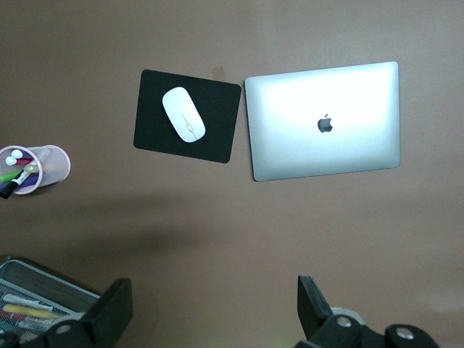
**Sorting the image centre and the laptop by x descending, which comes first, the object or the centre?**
The object.

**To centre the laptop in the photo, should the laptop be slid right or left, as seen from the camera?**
Left.

